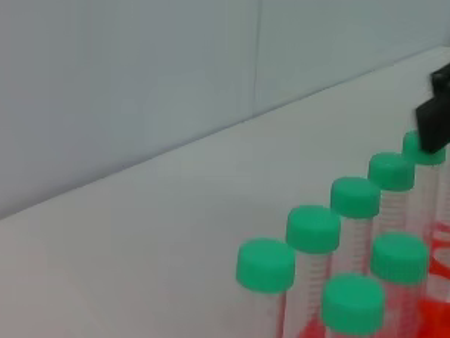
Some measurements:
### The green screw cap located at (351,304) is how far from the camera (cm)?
around 29.8 cm

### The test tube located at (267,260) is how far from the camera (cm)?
around 32.0 cm

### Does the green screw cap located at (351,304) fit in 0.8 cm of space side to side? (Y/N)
N

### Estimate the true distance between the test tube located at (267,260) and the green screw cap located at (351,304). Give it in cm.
around 3.6 cm

